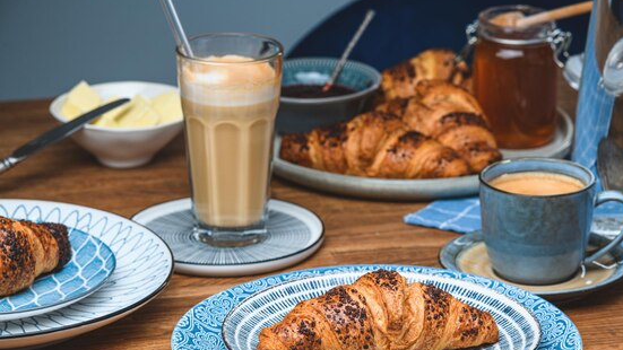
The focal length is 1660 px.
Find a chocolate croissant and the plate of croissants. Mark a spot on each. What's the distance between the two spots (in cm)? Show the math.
Chocolate croissant: pixel (377, 322), depth ≈ 107.1 cm
Plate of croissants: pixel (380, 334), depth ≈ 107.1 cm
Difference in the image plane ≈ 0.8 cm
Depth difference = 107.1 − 107.1 = 0.0 cm
Total distance = √(difference in the image plane² + depth difference²) = √(0.8² + 0.0²) = 0.8 cm
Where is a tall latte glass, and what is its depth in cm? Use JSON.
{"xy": [230, 131], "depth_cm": 128.7}
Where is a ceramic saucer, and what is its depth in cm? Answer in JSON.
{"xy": [569, 289], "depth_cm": 119.0}
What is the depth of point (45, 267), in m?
1.176
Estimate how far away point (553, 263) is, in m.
1.213
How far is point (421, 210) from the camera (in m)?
1.397
